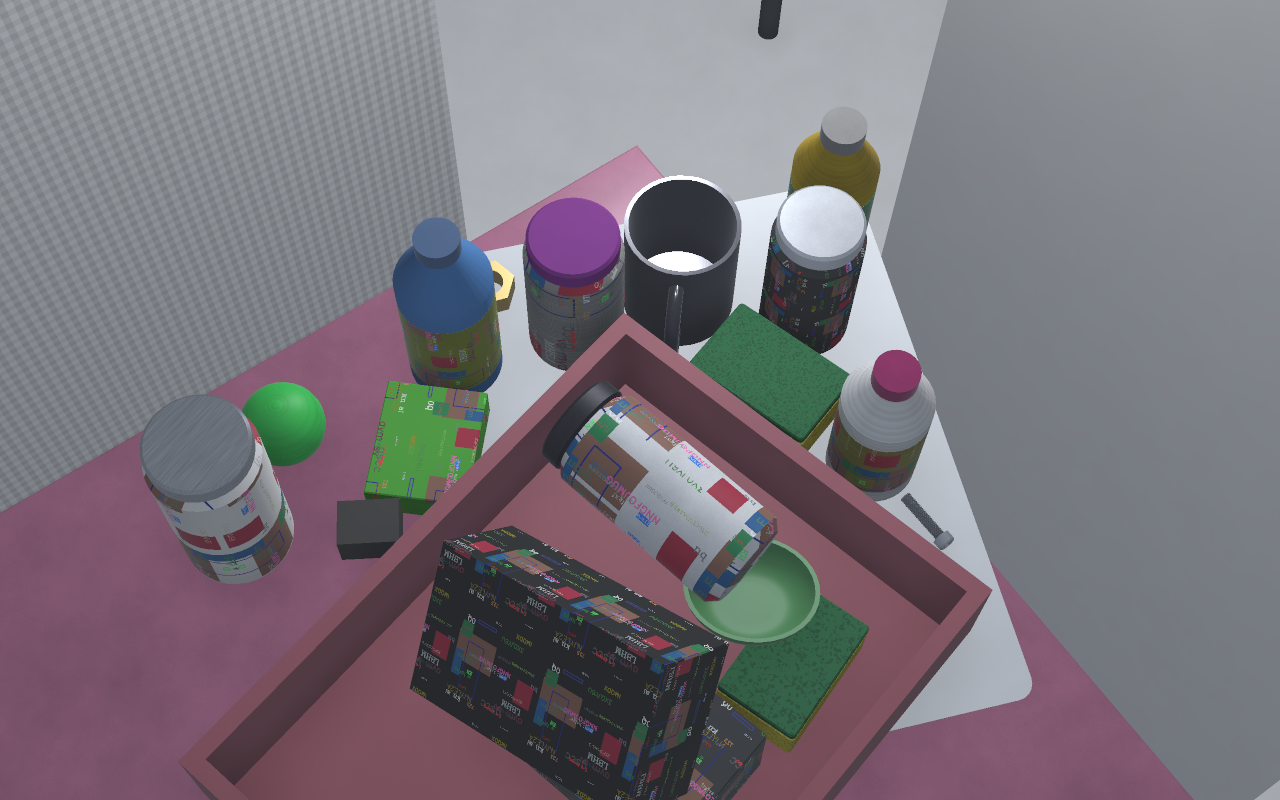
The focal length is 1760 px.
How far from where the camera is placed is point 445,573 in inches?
39.74

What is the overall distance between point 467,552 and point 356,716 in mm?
184

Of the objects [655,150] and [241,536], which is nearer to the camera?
[241,536]

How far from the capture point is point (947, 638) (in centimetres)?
107.1

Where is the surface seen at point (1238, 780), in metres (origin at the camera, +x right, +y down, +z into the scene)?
(0.607, 0.386, 1.787)

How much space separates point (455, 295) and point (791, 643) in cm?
30.5

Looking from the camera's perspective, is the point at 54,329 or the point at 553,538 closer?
the point at 553,538

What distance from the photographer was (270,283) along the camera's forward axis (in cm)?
178.7

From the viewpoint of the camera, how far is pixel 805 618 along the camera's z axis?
1.09 meters

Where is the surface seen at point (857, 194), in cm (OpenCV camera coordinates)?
(14.5, -13.7, 117.8)

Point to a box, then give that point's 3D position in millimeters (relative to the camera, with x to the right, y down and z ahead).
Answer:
(425, 443), at (-143, 29, 1178)

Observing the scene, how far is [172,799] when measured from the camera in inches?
43.15

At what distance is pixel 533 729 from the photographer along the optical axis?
98.0 centimetres

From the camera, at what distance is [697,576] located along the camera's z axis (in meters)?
1.06

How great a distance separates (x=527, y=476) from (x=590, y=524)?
0.05 m

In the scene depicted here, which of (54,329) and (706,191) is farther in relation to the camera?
(54,329)

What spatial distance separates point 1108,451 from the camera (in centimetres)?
165.5

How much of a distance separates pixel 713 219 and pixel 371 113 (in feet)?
1.84
